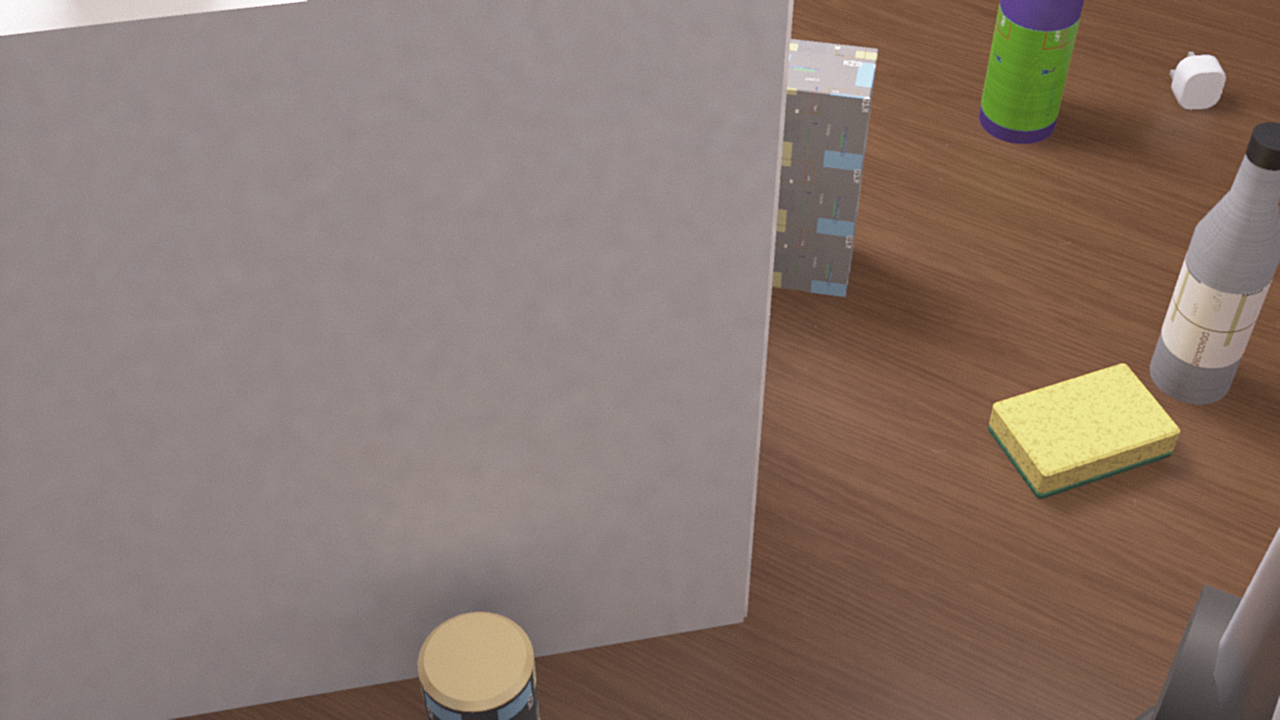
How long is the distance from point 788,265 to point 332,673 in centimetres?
48.6

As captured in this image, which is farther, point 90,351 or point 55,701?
point 55,701

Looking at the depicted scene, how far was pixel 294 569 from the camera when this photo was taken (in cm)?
93.0

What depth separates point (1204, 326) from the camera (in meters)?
1.139

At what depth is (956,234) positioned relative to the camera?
4.349ft

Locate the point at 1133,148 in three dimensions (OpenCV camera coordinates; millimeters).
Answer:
(435, -186, 1402)

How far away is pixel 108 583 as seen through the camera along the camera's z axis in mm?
906

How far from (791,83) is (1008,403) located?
280 millimetres

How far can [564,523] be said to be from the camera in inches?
37.33

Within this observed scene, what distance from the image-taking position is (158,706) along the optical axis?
3.286ft

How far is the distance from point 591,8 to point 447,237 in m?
0.141

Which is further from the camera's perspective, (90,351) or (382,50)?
(90,351)

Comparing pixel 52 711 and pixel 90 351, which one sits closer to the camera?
pixel 90 351

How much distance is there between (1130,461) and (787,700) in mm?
319

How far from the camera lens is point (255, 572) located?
3.033ft

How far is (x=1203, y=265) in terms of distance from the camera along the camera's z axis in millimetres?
1110

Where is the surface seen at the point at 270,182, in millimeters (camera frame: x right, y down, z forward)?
(-168, -81, 725)
